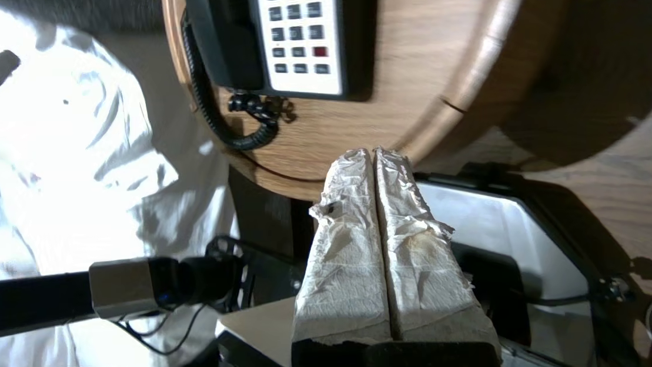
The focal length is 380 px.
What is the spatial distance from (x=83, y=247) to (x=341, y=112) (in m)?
0.782

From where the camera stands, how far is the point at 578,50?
0.670m

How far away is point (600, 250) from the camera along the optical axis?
720 mm

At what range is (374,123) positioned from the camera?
30.7 cm

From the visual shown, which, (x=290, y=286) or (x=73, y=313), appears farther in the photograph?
(x=290, y=286)

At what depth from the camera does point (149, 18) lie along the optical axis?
27.05 inches

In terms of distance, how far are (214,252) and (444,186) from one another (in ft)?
1.456

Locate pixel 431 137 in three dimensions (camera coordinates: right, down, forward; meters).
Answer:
(0.078, -0.034, 0.274)

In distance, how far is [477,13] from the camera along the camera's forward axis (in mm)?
236

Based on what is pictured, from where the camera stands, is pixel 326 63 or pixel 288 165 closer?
pixel 326 63

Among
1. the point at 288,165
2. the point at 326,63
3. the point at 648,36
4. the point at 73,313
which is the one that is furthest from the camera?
the point at 648,36

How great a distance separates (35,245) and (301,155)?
3.722 feet

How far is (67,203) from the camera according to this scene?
0.819 metres

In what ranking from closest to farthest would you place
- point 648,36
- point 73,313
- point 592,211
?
point 73,313, point 648,36, point 592,211

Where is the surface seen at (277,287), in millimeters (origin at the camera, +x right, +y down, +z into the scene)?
(-81, 176, 646)

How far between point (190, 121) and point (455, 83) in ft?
2.195

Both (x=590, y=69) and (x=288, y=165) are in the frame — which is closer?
(x=288, y=165)

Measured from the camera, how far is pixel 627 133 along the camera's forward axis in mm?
650

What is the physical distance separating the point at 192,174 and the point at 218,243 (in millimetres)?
168

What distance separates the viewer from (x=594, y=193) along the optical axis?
70.6 cm

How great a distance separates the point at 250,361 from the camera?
32.7cm

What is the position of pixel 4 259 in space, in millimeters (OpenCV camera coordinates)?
(-961, 226, 1154)

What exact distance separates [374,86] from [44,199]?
98.8 centimetres
